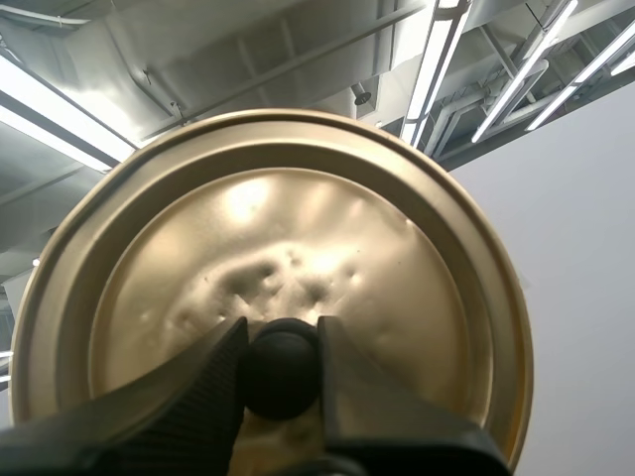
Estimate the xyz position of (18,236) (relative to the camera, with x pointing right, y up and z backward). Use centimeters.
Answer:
(-219.8, -2.8, -277.1)

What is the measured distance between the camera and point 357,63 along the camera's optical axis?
7.201ft

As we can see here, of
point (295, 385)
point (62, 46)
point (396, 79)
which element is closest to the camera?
point (295, 385)

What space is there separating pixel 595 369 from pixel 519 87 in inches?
126.21

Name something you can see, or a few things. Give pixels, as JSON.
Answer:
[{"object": "lid", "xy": [298, 218]}]

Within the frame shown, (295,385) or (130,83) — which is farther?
(130,83)

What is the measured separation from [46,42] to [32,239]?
1745 millimetres

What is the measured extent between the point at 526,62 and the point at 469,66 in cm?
42.1

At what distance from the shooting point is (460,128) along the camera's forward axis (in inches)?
170.84

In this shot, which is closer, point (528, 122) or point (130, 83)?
point (130, 83)

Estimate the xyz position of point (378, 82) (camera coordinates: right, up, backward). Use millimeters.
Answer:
(446, 1191, -3065)

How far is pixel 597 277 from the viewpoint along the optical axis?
0.727 m

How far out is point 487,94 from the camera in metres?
3.676

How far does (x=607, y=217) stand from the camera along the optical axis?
75.2 cm

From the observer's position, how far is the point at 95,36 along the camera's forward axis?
1.663 meters

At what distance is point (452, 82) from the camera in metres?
3.329

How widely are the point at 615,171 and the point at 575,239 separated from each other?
0.540 feet

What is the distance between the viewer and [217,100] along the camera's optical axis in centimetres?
213.1
